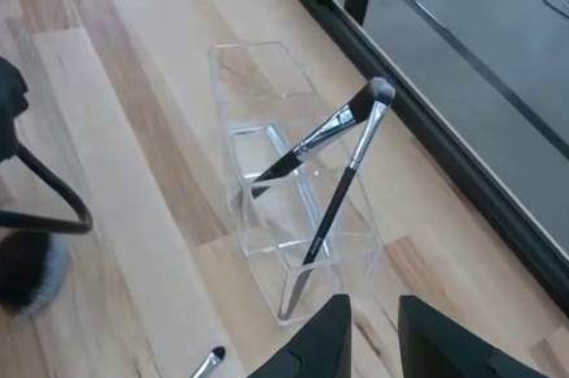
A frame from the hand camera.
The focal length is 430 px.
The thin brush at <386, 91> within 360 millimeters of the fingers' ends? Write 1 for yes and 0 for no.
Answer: 1
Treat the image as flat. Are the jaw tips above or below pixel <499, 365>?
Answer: above
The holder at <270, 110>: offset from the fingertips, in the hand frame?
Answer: 66 millimeters to the left, then 30 millimeters up, then 298 millimeters forward
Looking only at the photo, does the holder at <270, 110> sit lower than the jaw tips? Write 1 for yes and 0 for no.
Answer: 0
